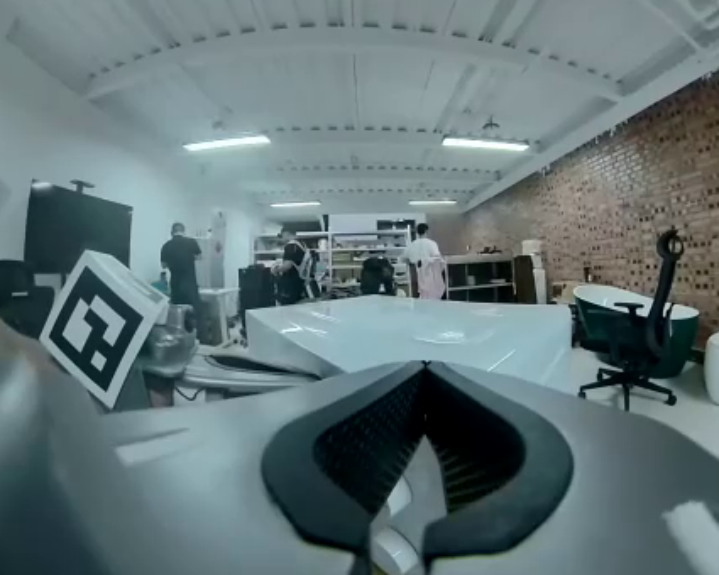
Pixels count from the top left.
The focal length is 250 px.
- Estimate how far from the lens the spot at (498, 92) is. A rough figure will do. Spell it out.
- Seven feet
- How much distance separates the camera from the spot at (378, 68)? A rough figure will do. Spell it out.
- Seven feet
- what is distance of the spot at (264, 293) to the camera
A rough figure will do. Spell it out.
- Thirteen feet
- Is the camera more than 4.8 feet away from the spot at (214, 296)? True or false?
- True
- So how far away from us is the spot at (498, 181) in this picture? A rough figure will do. Spell it out.
- Thirteen feet
- Estimate the distance between the camera and the spot at (371, 120). A rough figure will do. Spell it out.
- Ten feet
